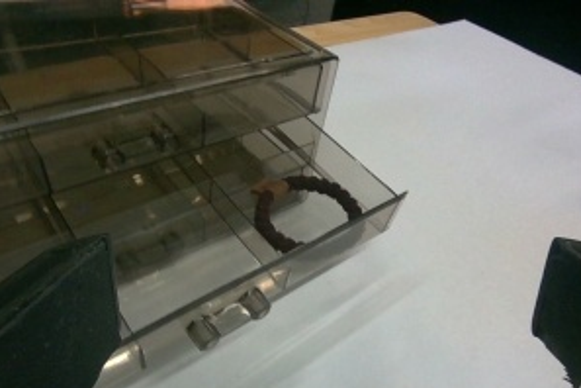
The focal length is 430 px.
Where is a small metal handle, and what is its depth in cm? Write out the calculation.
Location: (249, 308)
Edges: (191, 340), (267, 299)
Apparent size = √((267 − 191)² + (340 − 299)²) = 86 px
Real size ≈ 3.6 cm
Depth = focal length × real size ÷ apparent size = 430 × 3.6 ÷ 86 = 18.0 cm
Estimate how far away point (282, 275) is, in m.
0.19
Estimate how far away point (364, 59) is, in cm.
48.6
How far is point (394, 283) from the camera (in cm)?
26.1
